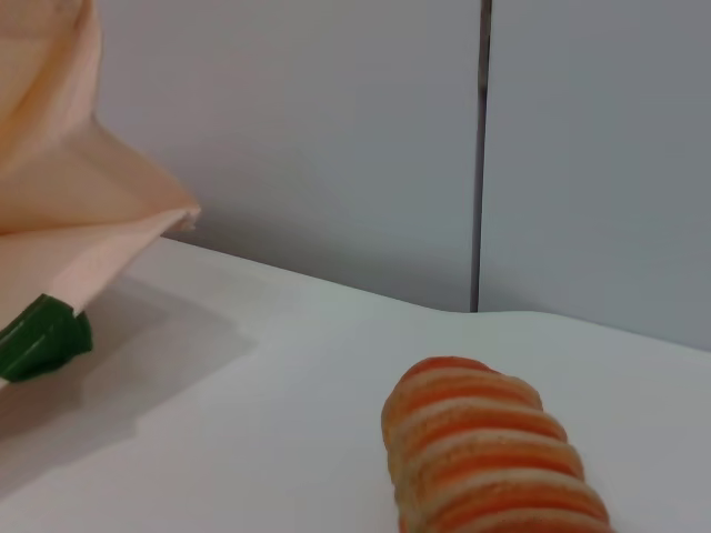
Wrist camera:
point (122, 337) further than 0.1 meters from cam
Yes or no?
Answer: yes
